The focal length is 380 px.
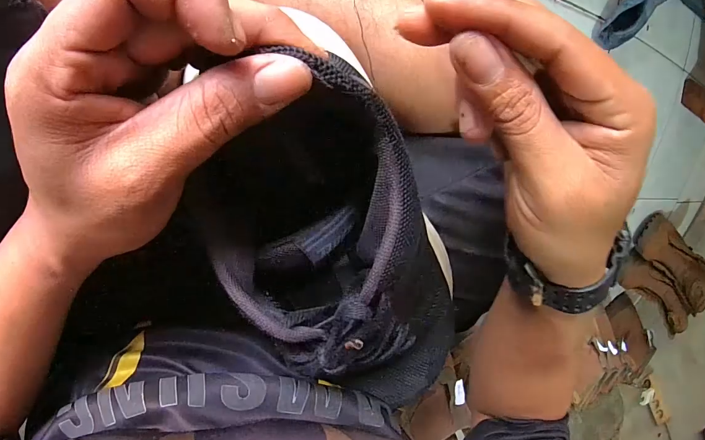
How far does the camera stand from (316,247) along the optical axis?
0.583ft

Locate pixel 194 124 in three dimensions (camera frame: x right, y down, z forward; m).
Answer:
(-0.046, -0.029, 0.104)

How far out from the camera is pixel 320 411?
0.712 feet

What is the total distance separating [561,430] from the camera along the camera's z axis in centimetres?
25.5

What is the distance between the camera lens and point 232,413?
19.1 centimetres

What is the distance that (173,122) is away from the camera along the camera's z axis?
0.102 metres

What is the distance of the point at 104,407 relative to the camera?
0.555 ft

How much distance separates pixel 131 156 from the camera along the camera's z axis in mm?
99

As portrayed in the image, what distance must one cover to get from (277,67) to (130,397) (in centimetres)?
19.3

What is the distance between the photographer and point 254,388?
8.05 inches

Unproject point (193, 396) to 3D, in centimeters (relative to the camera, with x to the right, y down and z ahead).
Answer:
(-8.4, 10.0, 18.4)

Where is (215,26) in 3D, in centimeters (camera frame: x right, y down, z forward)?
(-3.4, -5.3, 8.9)

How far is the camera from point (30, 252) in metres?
0.116

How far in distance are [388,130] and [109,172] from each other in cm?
9.8
